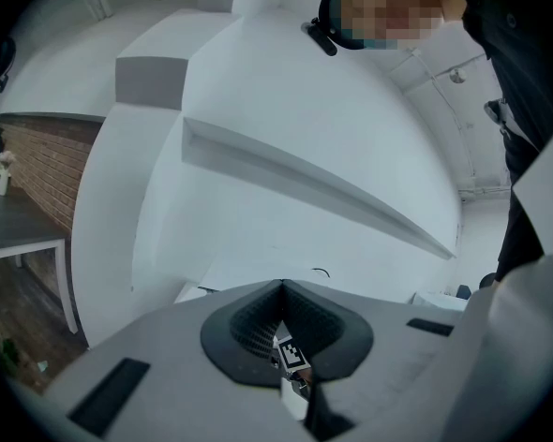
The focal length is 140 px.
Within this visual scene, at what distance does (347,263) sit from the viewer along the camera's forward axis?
2.900ft

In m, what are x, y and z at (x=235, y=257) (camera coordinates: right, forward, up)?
(-0.205, 0.691, -0.182)

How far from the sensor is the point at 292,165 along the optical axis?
2.244 ft

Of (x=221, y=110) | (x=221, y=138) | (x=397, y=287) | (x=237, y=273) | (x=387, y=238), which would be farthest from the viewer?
(x=397, y=287)

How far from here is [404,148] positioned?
865 mm

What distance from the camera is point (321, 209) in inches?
31.80

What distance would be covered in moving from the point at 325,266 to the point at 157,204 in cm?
94.3

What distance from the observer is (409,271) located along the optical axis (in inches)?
45.84

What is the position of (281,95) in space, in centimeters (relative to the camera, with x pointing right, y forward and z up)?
(2.0, 54.3, 60.8)

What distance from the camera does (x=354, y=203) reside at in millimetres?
875

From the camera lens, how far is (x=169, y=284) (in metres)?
0.598

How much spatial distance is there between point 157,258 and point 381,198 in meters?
1.303

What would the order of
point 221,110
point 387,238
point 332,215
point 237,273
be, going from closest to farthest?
point 221,110, point 237,273, point 332,215, point 387,238

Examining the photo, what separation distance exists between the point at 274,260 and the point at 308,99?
886 mm

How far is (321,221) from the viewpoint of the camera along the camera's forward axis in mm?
812

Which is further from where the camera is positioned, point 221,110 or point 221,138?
point 221,138

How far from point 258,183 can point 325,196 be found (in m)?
0.407

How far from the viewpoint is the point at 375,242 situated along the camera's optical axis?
0.954m

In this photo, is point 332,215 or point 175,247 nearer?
point 175,247

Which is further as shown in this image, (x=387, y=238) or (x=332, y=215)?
(x=387, y=238)

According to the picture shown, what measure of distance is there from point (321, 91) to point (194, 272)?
1208 millimetres

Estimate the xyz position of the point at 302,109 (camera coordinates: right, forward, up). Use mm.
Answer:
(125, 577, 557)

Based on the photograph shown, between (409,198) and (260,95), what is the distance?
4.173 ft
